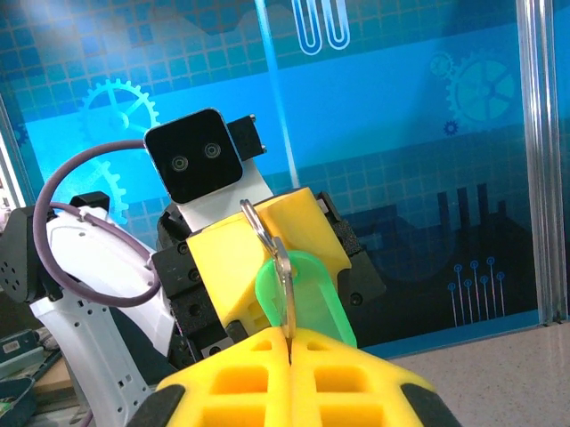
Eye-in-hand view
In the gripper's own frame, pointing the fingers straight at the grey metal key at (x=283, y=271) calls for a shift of 0.002 m to the left and 0.020 m up.
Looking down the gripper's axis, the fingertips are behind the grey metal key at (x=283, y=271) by 0.006 m.
